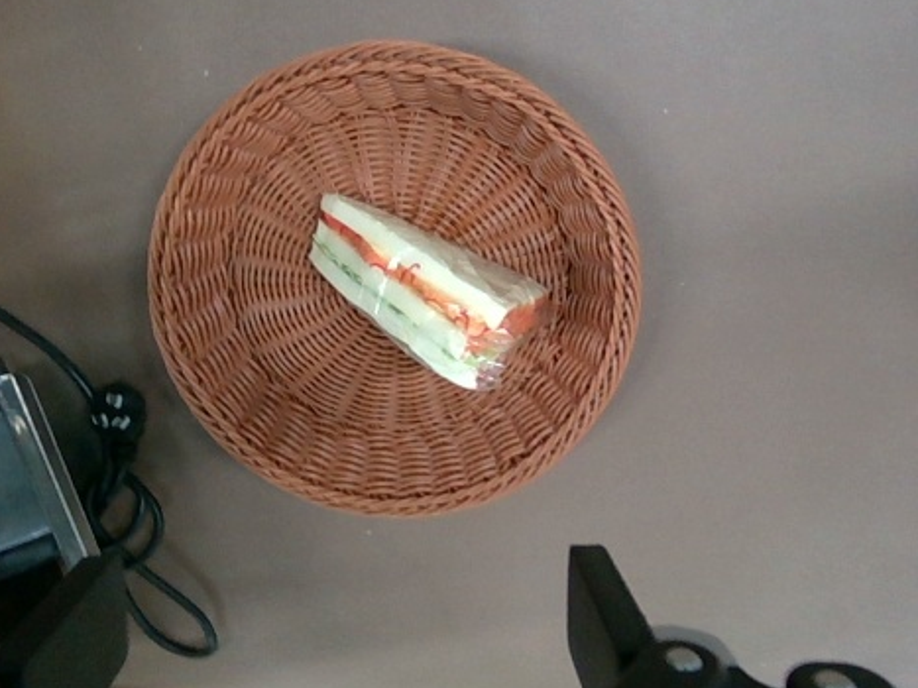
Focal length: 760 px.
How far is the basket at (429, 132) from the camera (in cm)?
44.9
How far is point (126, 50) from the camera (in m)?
0.47
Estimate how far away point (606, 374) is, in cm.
46.9
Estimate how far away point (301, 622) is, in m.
0.58
